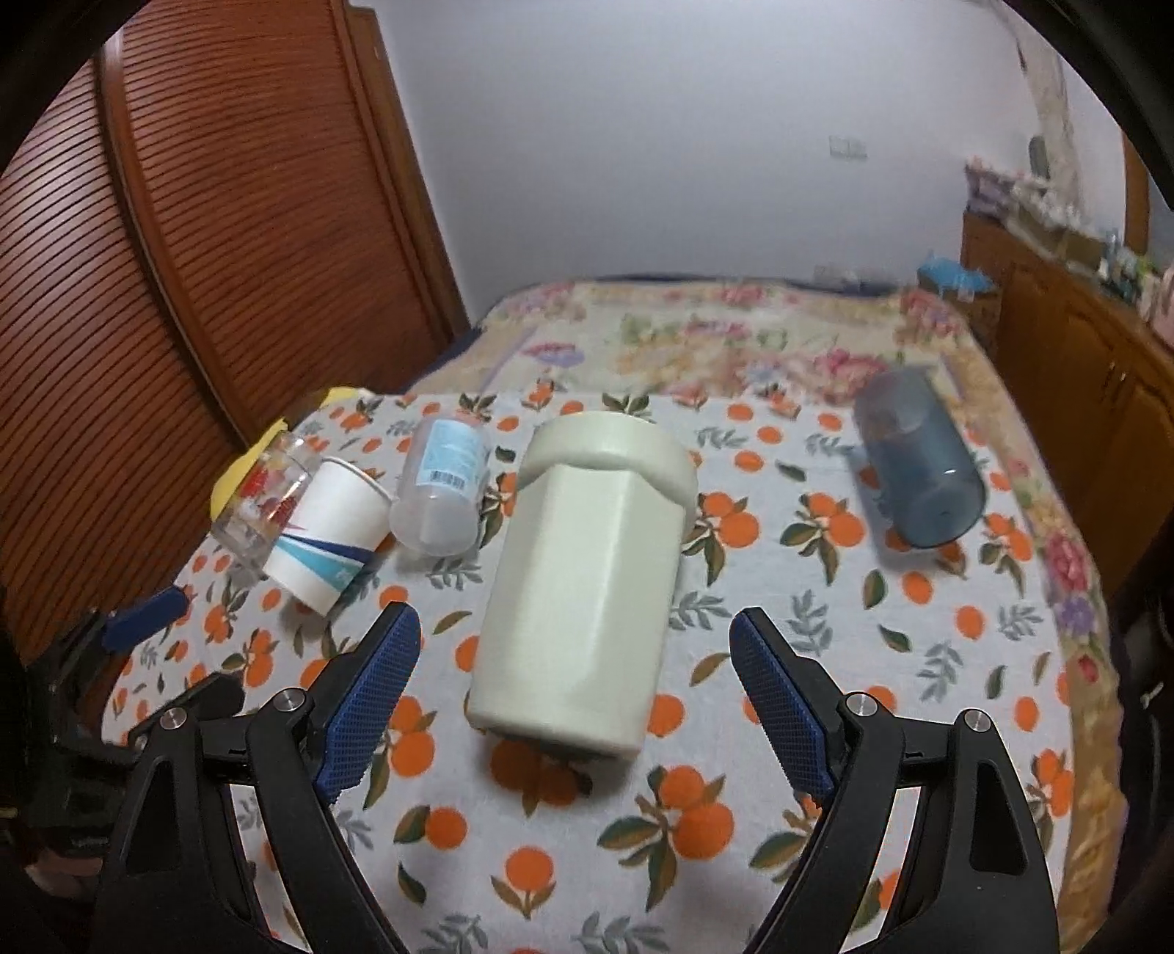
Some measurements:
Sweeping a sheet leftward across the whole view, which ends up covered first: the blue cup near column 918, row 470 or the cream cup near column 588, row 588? the blue cup
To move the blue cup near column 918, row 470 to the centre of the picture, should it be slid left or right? left
